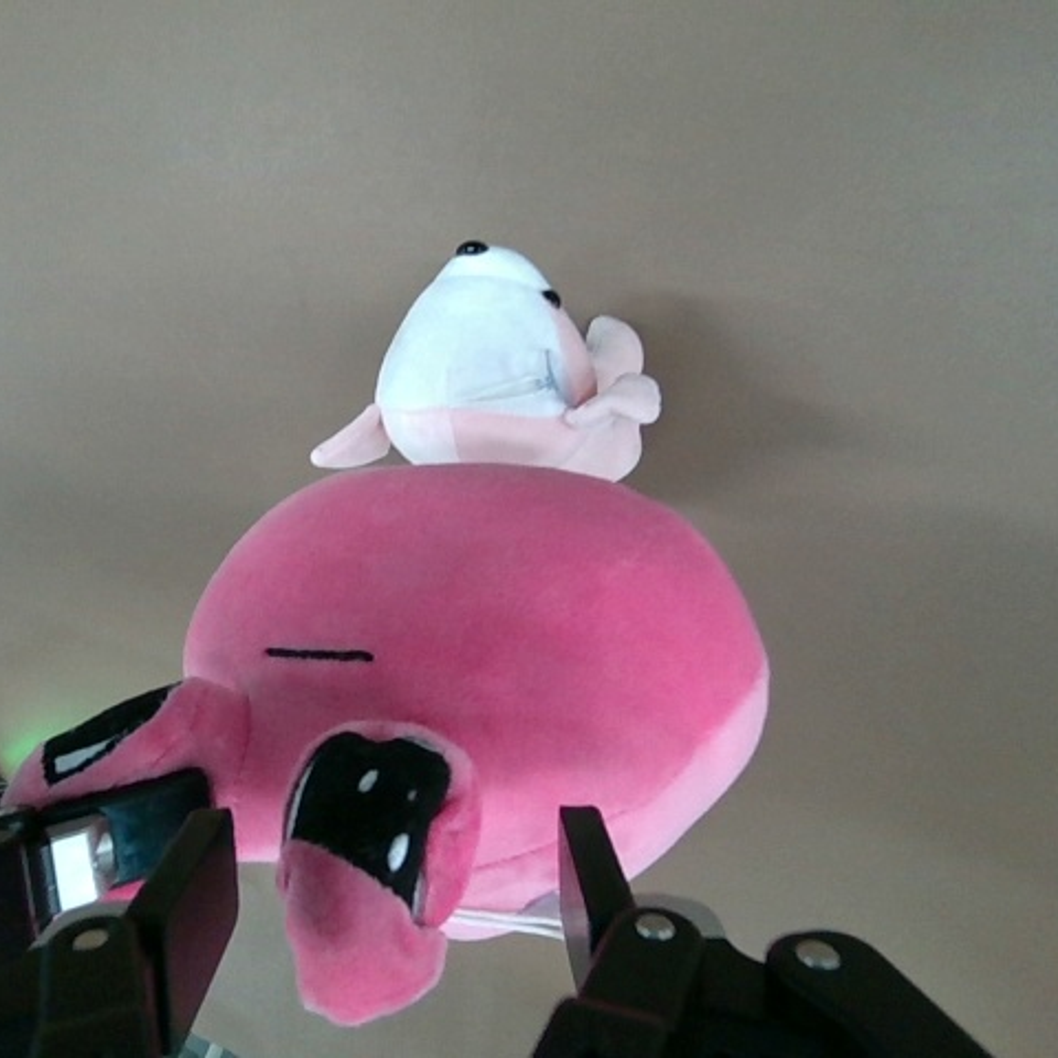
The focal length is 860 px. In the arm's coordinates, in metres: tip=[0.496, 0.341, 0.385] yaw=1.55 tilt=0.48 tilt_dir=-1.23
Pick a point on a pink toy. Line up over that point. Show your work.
Pink toy: pixel (437, 655)
Where the gripper would land: (394, 842)
Error right in the picture ~ -0.008 m (measured in the arm's xy plane; from this camera angle, the point appears right of the landing spot)
Error up in the picture ~ 0.023 m
Picture right, in the arm's axes = (cos(yaw), sin(yaw)) = (cos(1.55), sin(1.55)) = (0.021, 1.000)
Picture up, in the arm's axes = (-sin(yaw), cos(yaw)) = (-1.000, 0.021)
Move = error right * picture right + error up * picture up = -0.008 * (0.021, 1.000) + 0.023 * (-1.000, 0.021) = (-0.023, -0.008) m
New position = tip + move = (0.496, 0.341) + (-0.023, -0.008) = (0.473, 0.333) m
Distance to move = sqrt((-0.023)**2 + (-0.008)**2) = 0.024 m
Already lined up (within 0.02 m)? 0.024 >= 0.02, so no
